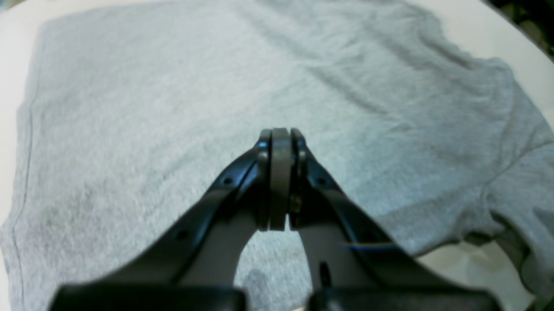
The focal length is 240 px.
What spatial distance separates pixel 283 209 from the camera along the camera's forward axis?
9.8cm

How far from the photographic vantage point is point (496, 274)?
8.28 inches

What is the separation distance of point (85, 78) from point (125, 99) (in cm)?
6.9

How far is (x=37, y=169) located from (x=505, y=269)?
0.459 meters

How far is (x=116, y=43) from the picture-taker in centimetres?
32.8

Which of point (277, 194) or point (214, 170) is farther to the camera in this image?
point (214, 170)

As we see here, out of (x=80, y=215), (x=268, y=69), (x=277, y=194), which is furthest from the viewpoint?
(x=268, y=69)

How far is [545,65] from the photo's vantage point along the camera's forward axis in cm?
36.1

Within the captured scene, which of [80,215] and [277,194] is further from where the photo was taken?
[80,215]

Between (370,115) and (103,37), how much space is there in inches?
15.17

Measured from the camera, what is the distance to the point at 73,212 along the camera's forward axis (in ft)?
0.695

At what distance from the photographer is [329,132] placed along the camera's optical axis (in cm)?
27.0

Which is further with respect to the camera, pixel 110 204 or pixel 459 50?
pixel 459 50

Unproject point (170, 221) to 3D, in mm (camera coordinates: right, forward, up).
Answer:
(-101, 213, -58)

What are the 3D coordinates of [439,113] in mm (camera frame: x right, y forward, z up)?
(196, 291, 55)

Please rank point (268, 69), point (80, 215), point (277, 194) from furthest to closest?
point (268, 69), point (80, 215), point (277, 194)

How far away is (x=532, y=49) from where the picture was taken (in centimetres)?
37.9

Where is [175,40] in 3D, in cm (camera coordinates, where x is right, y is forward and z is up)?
(-15.3, 33.8, 17.0)

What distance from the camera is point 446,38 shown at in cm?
37.5

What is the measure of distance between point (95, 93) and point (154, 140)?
10.9cm

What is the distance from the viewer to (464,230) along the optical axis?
22.3cm

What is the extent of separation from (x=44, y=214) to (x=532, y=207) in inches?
18.53

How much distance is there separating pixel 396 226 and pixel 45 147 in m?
0.362
